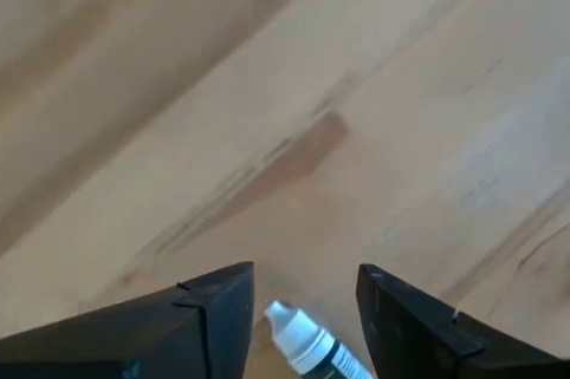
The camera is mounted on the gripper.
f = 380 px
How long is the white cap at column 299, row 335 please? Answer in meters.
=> 0.026 meters
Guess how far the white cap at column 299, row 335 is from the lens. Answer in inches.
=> 5.2 inches
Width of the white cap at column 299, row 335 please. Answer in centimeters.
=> 1.5 centimeters
